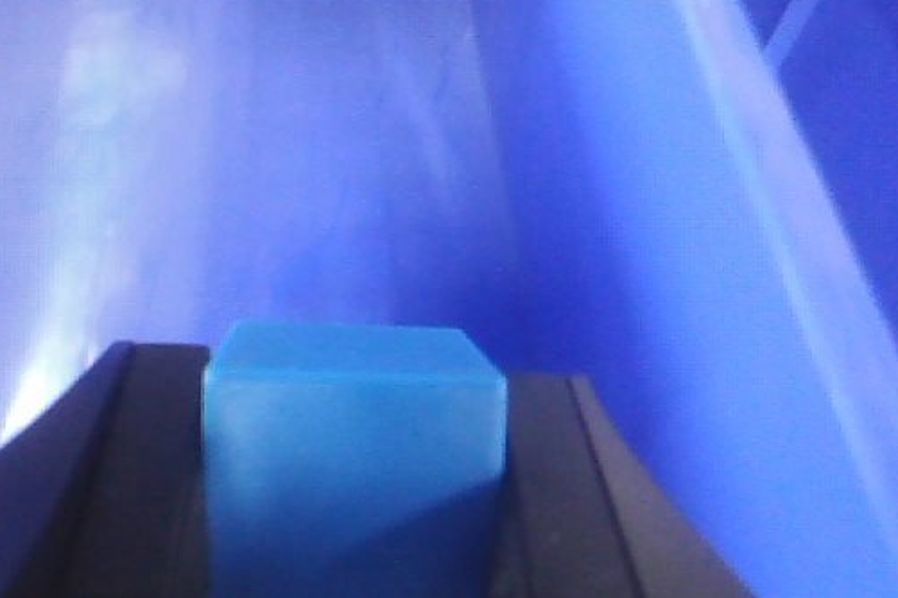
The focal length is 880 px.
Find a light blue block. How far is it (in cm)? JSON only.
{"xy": [357, 435], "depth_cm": 9.3}
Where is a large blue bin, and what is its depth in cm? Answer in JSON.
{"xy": [576, 104], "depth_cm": 33.3}
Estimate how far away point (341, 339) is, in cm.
11.4
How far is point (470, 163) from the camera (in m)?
0.43
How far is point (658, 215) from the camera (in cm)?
26.3
